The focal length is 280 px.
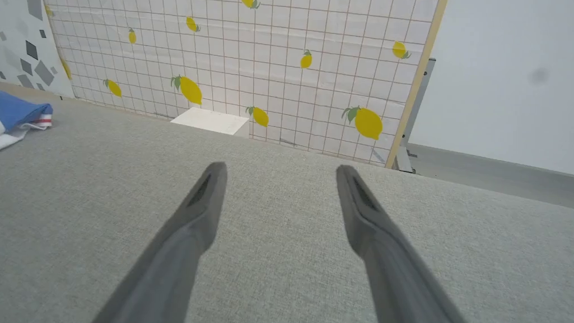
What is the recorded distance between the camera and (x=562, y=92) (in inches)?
29.58

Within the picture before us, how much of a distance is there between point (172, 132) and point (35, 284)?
22.0 cm

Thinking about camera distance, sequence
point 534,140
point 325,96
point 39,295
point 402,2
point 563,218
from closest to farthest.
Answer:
1. point 39,295
2. point 563,218
3. point 402,2
4. point 325,96
5. point 534,140

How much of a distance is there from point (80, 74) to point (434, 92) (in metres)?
1.226

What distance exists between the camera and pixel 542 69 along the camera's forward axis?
0.736m

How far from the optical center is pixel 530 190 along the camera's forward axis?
849mm

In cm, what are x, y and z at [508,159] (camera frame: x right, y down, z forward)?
(69.1, -0.7, 88.9)

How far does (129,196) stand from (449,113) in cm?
90.6

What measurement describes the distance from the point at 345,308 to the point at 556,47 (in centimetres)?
91.8

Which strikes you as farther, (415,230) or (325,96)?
(325,96)

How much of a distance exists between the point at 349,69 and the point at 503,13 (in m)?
0.416

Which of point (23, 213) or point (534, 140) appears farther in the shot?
point (534, 140)

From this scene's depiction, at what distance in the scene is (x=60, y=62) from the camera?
95.1 cm

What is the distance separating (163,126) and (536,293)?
0.406m

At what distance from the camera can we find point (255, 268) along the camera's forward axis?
197 mm

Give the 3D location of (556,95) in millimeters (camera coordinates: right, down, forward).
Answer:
(734, -180, 759)

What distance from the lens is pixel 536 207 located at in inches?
11.88

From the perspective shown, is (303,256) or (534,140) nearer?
(303,256)

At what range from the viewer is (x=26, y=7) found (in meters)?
0.856

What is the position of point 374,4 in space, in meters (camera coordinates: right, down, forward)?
(0.196, -0.353, 0.610)

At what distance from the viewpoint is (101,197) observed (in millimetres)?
236

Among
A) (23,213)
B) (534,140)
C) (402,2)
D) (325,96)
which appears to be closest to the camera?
(23,213)

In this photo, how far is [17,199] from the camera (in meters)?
0.223
